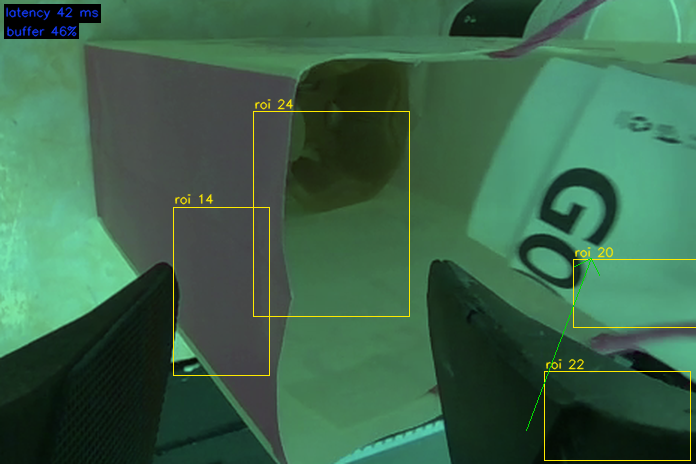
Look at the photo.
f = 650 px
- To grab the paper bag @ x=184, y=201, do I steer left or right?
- Going by the photo, left.
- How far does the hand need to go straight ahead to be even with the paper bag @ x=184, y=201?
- I'd say 2.2 inches.
